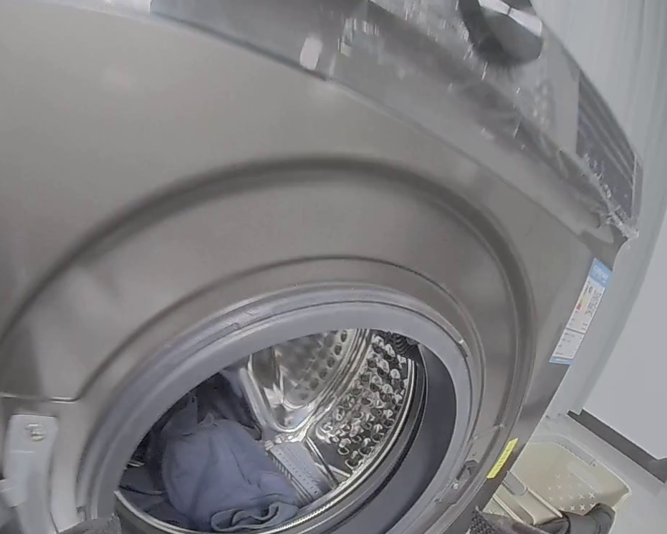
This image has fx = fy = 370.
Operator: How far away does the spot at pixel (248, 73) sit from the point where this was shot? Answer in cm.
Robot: 14.0 centimetres
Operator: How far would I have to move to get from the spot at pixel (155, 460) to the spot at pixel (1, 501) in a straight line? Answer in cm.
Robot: 40.7 centimetres
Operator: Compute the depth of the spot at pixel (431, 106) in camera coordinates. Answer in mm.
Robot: 183 millimetres
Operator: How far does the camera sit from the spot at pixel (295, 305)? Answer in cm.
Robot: 19.0 centimetres
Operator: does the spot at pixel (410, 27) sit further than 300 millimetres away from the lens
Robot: no
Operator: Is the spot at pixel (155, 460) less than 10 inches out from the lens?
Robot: no
